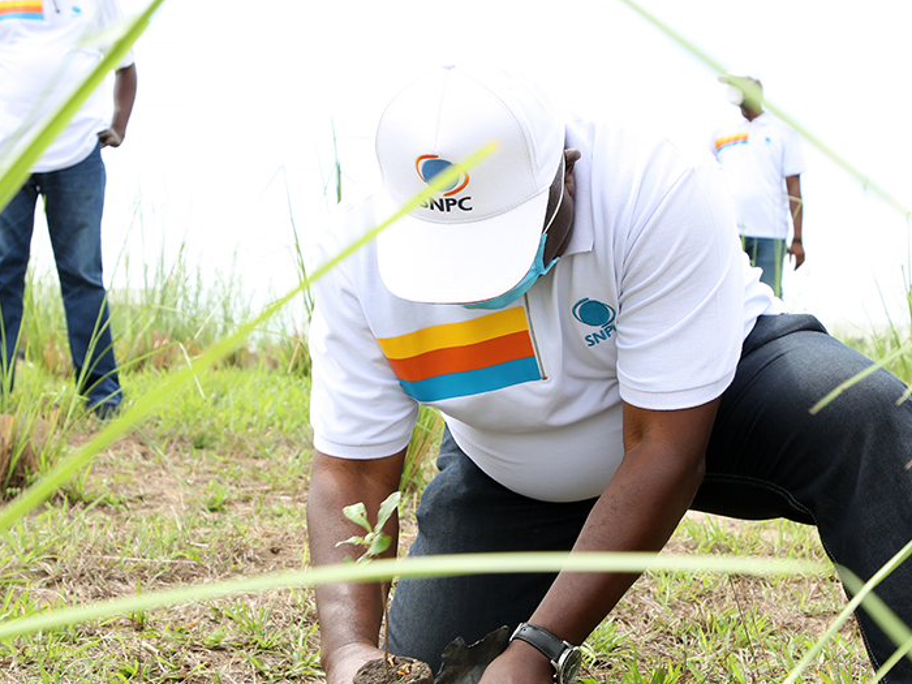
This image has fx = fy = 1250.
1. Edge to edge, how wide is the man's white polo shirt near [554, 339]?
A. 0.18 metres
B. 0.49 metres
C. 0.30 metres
B
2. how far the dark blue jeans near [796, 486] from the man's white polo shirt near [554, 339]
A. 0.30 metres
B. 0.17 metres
A
